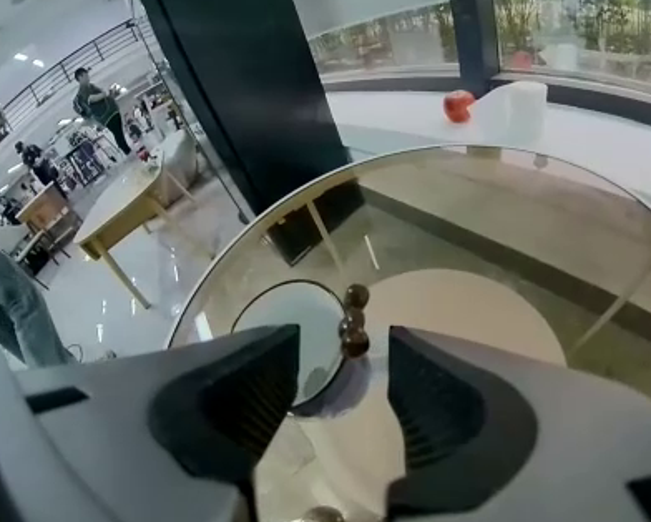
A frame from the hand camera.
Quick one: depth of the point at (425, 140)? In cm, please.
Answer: 54.1 centimeters.
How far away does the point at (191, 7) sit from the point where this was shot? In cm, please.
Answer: 37.8 centimeters.
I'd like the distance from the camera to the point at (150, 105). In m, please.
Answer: 2.993 meters.
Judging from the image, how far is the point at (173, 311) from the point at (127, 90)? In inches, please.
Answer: 162.0 inches.
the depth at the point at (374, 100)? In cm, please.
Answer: 82.4 centimeters.
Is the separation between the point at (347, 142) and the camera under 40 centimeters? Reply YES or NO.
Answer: NO.
